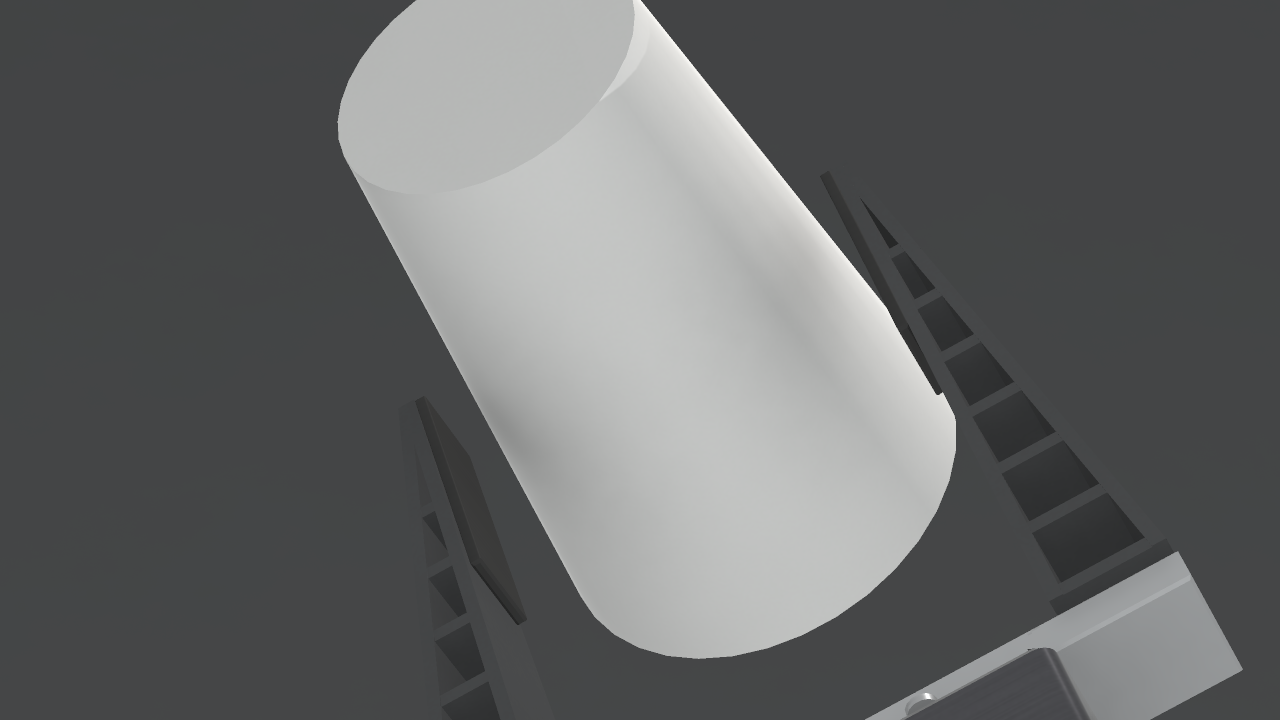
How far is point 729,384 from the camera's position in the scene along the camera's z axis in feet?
2.01

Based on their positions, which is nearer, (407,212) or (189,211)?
(407,212)

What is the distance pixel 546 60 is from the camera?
1.949ft

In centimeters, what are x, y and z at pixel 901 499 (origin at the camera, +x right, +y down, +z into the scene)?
(4.5, 2.4, 64.3)

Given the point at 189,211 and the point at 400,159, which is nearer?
the point at 400,159

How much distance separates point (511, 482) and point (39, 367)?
0.30 m

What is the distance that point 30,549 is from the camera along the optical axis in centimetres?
206.0

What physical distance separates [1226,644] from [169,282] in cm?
175.7

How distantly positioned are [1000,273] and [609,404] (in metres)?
1.67

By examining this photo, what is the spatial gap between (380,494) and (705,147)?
150.7 centimetres

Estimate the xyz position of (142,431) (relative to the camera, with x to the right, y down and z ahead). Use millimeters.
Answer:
(-286, 41, 2141)

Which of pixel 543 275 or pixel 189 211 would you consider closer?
pixel 543 275

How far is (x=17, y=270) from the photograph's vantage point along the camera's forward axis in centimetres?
226.3

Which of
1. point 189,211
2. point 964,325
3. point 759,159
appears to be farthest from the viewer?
point 189,211

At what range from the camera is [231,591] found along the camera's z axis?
6.667ft

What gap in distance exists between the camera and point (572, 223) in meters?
0.59

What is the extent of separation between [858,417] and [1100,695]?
0.11 metres

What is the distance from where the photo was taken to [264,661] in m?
1.99

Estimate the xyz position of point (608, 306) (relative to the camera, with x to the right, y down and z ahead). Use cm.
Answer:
(-0.5, -0.9, 59.8)

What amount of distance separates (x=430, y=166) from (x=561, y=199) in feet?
0.07

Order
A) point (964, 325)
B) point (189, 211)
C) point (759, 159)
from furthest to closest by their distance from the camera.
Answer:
point (189, 211) → point (759, 159) → point (964, 325)

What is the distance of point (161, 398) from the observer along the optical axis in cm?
216.5

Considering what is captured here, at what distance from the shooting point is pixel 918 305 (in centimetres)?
58.8
